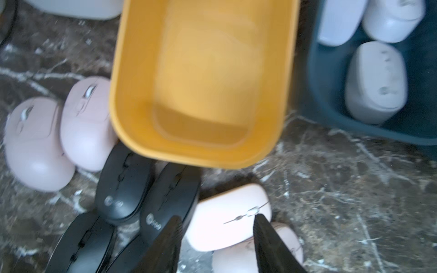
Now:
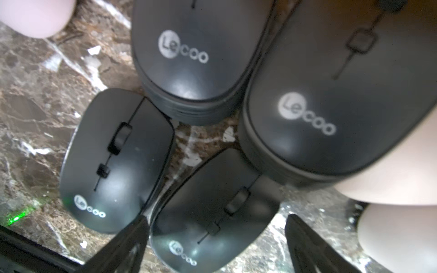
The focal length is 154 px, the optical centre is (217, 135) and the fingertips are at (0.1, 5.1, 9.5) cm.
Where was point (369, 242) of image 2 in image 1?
out of view
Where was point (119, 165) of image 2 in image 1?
[83, 253]
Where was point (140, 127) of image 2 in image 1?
[96, 230]
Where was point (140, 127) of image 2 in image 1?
[96, 231]
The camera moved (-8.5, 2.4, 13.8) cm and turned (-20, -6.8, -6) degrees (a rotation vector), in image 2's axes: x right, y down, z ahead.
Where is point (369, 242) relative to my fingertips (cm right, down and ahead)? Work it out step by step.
Match in image 1: out of view, so can't triangulate
Depth ~ 9.4 cm
Right of the camera ~ 9.4 cm
Down from the camera ~ 6.2 cm
Offset = (right, down, depth) - fingertips = (9.4, 6.2, 9.4) - (0.1, 5.1, 9.5) = (9.3, 1.1, -0.1) cm
Between the fingers? no
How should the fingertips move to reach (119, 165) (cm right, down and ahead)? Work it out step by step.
Match in image 1: (83, 253)
Lens distortion: small
Corrected for the turn = (83, 253) rotated by (20, 6.8, 6) degrees = (122, 168)
Disparity in x = 122 - 119 = 3 px, too small to triangulate
Depth ~ 8.6 cm
Right of the camera = (x - centre x) * depth / focal length = (119 - 217) * 8.6 / 154 = -5.5 cm
Down from the camera = (y - centre y) * depth / focal length = (165 - 135) * 8.6 / 154 = 1.7 cm
Offset = (right, down, depth) - fingertips = (-5.5, 1.7, 8.6) - (0.1, 5.1, 9.5) = (-5.6, -3.4, -0.9) cm
Between the fingers? no
